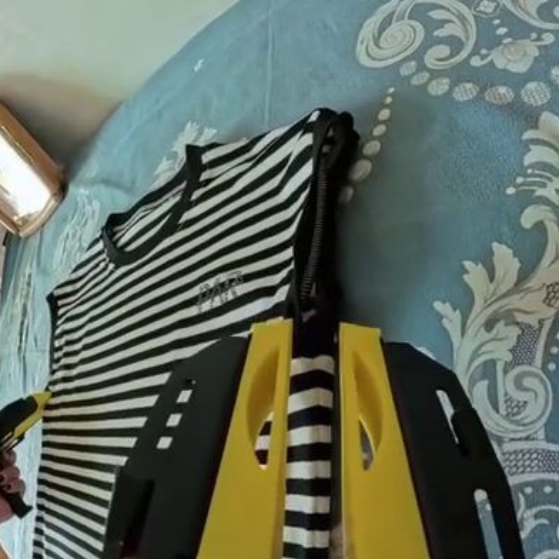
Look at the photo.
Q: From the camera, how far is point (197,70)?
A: 0.637 meters
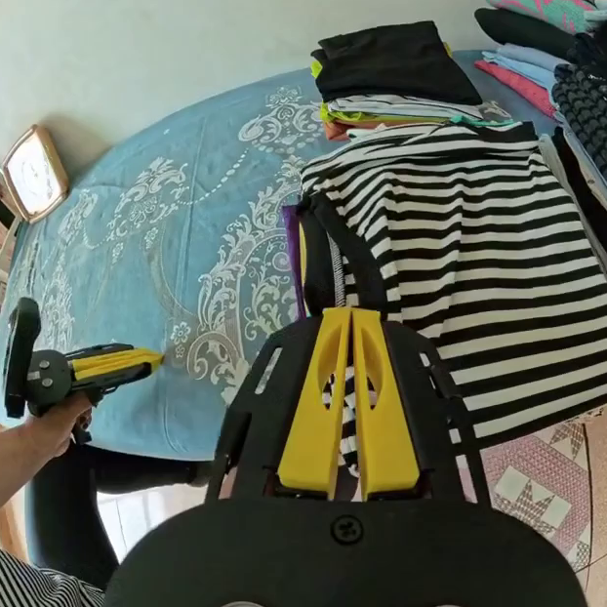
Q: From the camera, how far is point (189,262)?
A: 0.507 meters
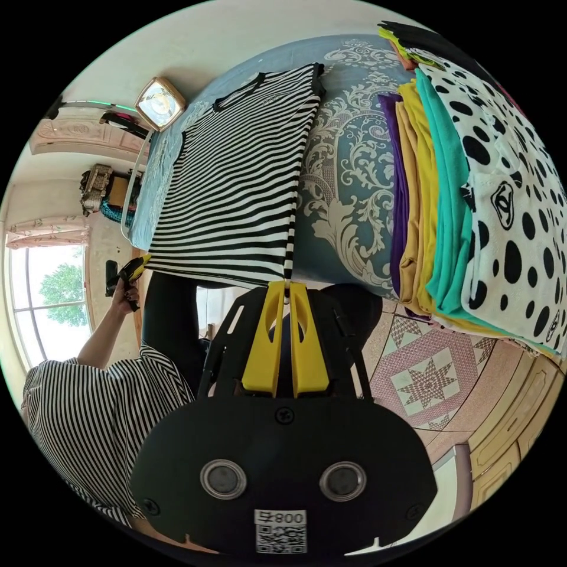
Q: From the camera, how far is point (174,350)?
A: 0.384 meters
